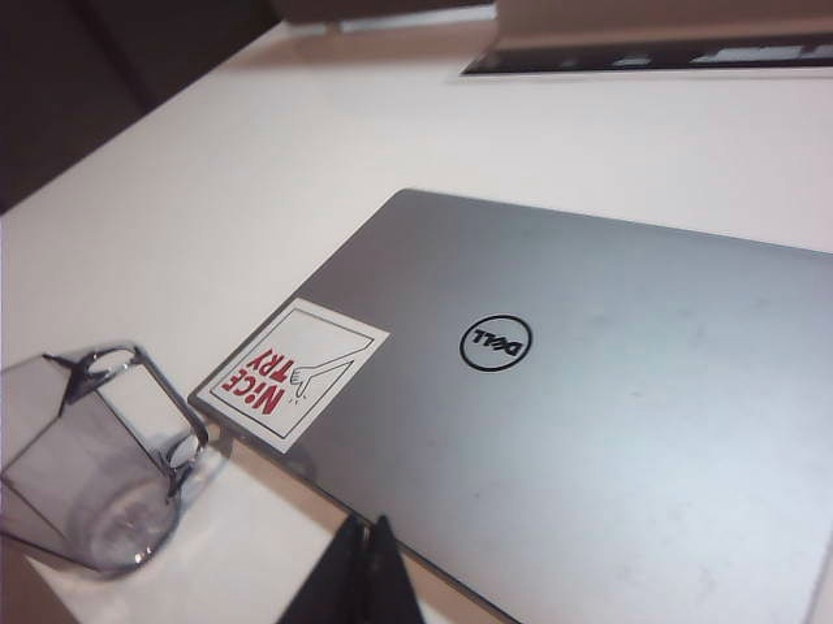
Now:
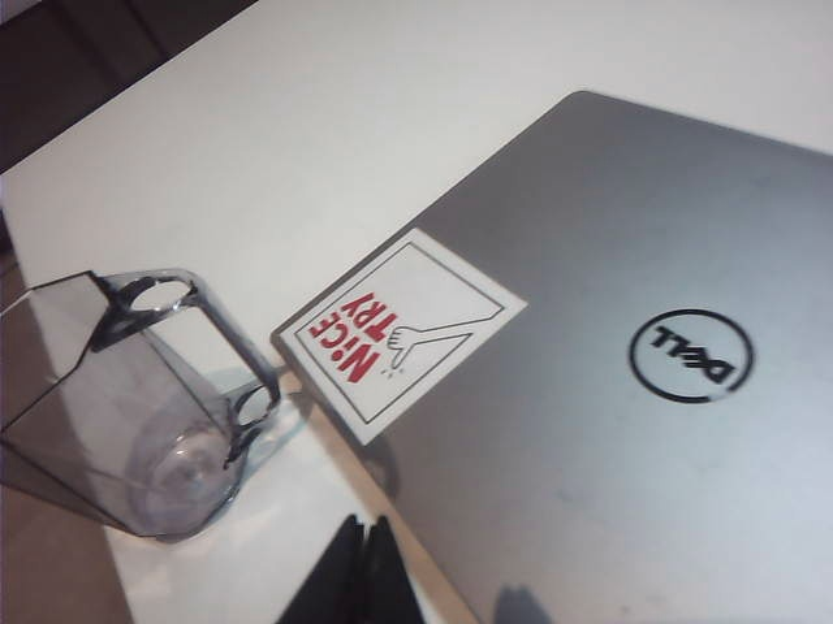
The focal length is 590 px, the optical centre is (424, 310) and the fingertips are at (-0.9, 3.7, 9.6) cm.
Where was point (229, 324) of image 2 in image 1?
[167, 379]
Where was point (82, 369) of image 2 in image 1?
[62, 418]
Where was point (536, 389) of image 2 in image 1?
[404, 386]
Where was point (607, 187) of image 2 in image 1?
[431, 250]
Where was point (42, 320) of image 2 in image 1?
[14, 395]
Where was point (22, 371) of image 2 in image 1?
out of view
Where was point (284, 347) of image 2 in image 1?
[202, 403]
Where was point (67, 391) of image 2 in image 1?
[49, 439]
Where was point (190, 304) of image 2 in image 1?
[137, 363]
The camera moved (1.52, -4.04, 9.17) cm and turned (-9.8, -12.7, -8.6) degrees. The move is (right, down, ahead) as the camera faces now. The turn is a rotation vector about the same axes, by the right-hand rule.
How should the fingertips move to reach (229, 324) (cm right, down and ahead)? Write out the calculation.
Same point in image 1: (167, 379)
Lens distortion: small
Without the rotation = (167, 379) rotated by (9.8, 12.7, 8.6) degrees = (311, 249)
Parallax in x = 311 − 229 = 82 px
Pixels from centre = 311 − 424 = -113 px
Depth = (focal length × move right − pixels from centre × move ahead) ÷ parallax = (590 × 1.52 − (-113) × 9.17) ÷ 82 = (896.8 − (-1036.21)) ÷ 82 = 1933.01 ÷ 82 = 23.6 cm
Right of the camera = (x − centre x) × depth ÷ focal length = (229 − 424) × 23.6 ÷ 590 = -7.8 cm
Down from the camera = (y − centre y) × depth ÷ focal length = (324 − 310) × 23.6 ÷ 590 = 0.6 cm
From the fingertips = (right, down, depth) − fingertips = (-7.8, 0.6, 23.6) − (-0.9, 3.7, 9.6) = (-6.9, -3.1, 14.0) cm
Would closing now pinch that exact spot? no
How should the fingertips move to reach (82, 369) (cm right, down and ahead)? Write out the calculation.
Same point in image 1: (62, 418)
Lens distortion: small
Without the rotation = (62, 418) rotated by (9.8, 12.7, 8.6) degrees = (222, 270)
Parallax in x = 222 − 82 = 140 px
Pixels from centre = 222 − 424 = -202 px
Depth = (focal length × move right − pixels from centre × move ahead) ÷ parallax = (590 × 1.52 − (-202) × 9.17) ÷ 140 = (896.8 − (-1852.34)) ÷ 140 = 2749.14 ÷ 140 = 19.6 cm
Right of the camera ≈ -11.2 cm
Down from the camera ≈ 2.0 cm
From the fingertips = (right, down, depth) − fingertips = (-11.2, 2.0, 19.6) − (-0.9, 3.7, 9.6) = (-10.3, -1.7, 10.0) cm
Would closing now pinch that exact spot? no
